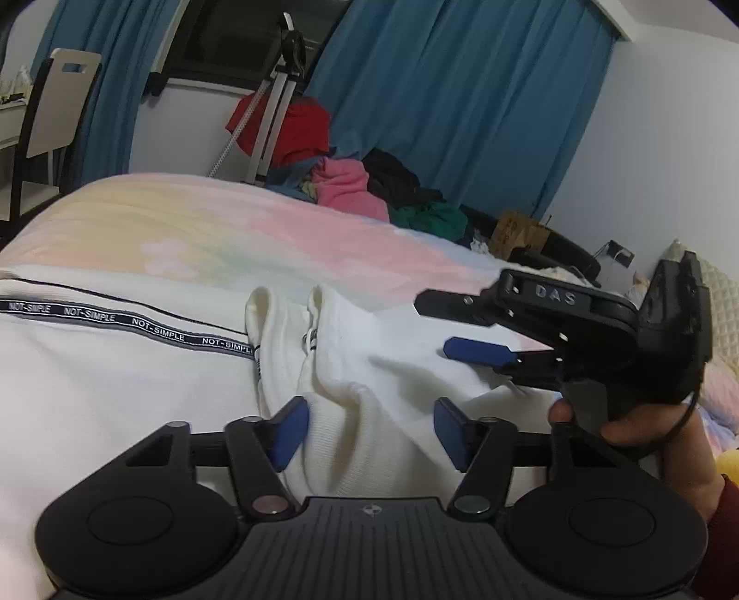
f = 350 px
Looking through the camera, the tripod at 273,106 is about 3.0 feet away.
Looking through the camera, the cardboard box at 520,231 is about 5.4 feet away.
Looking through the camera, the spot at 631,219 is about 4.7 feet away.
